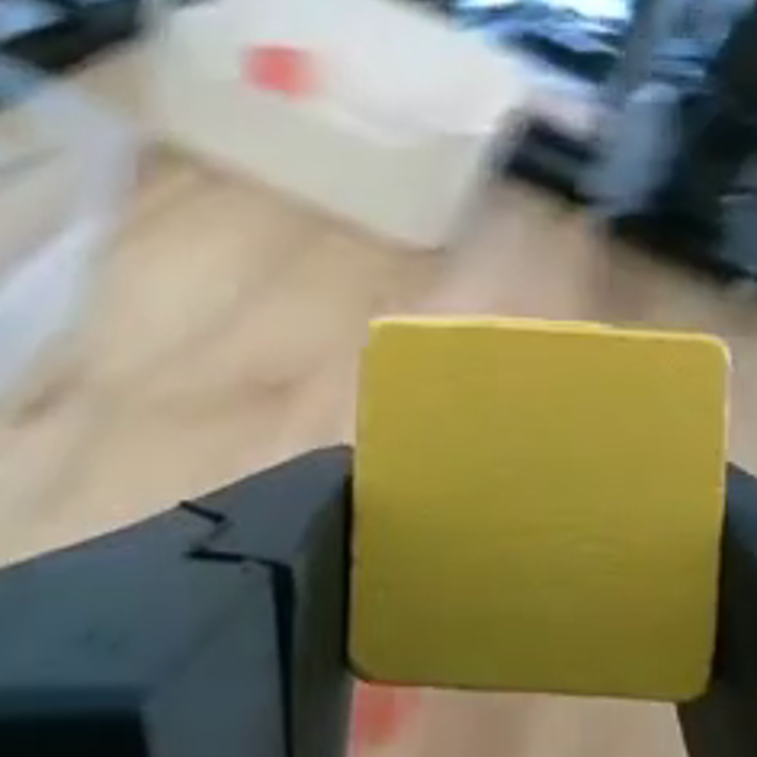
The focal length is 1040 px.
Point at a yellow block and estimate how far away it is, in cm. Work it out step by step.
Location: (540, 425)
Edge pixels: (355, 496), (720, 517)
Size in pixels = √((720 − 355)² + (517 − 496)²) = 366 px
Real size ≈ 3.0 cm
Distance from the camera = focal length × real size / size in pixels = 1040 × 3.0 / 366 = 8.5 cm
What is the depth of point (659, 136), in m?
0.699
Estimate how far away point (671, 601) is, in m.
0.079
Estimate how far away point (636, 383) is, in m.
0.080
